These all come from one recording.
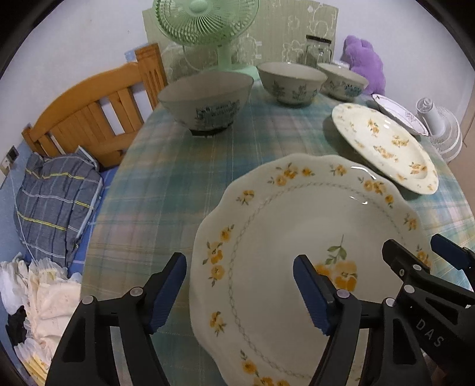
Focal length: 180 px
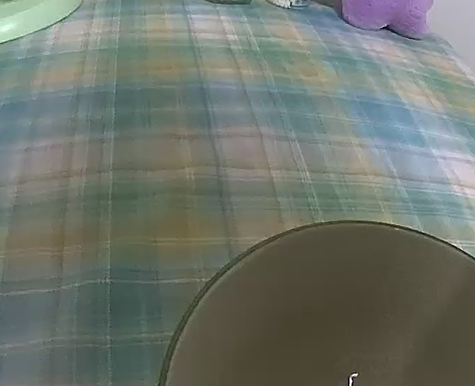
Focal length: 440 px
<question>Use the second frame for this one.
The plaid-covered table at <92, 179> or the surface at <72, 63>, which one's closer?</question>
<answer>The plaid-covered table at <92, 179> is nearer the lens.</answer>
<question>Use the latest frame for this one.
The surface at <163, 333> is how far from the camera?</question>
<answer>I'd estimate 20.4 cm.</answer>
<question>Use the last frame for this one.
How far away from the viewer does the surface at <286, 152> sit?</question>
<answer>That's 31.0 cm.</answer>
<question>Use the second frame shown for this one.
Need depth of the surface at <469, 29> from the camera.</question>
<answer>Roughly 66.3 cm from the viewpoint.</answer>
